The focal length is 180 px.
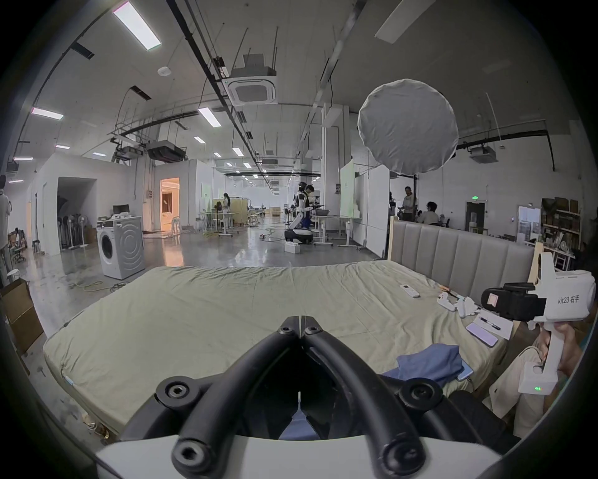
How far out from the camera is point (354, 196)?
14.541 ft

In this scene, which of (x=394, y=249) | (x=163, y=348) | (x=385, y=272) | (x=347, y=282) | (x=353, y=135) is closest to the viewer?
(x=163, y=348)

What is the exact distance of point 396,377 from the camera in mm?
338

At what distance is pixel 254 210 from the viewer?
7121 millimetres

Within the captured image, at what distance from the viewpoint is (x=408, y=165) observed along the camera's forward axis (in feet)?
4.135

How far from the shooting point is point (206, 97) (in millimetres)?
3621

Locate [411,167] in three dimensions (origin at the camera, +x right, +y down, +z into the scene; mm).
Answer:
(972, -627, 1258)

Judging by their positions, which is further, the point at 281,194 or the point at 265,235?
the point at 281,194

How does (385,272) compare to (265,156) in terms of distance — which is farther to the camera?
(265,156)

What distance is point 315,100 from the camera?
4340mm

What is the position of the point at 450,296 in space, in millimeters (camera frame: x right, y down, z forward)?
(830, 308, 711)

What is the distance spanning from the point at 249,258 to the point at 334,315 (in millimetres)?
2737

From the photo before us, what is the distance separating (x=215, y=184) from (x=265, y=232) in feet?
11.200

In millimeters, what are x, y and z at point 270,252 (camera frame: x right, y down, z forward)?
(-606, 245, 3662)

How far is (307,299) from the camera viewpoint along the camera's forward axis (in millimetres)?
801

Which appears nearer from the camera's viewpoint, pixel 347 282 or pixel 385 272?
pixel 347 282

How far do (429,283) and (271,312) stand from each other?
94.0 centimetres

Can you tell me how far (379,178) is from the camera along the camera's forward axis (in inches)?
120.92

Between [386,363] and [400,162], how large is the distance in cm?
149.9

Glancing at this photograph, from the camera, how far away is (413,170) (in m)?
1.265

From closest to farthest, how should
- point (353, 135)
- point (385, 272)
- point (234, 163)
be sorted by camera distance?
point (385, 272) → point (353, 135) → point (234, 163)

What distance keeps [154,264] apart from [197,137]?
641.7cm

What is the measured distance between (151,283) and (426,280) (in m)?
1.714
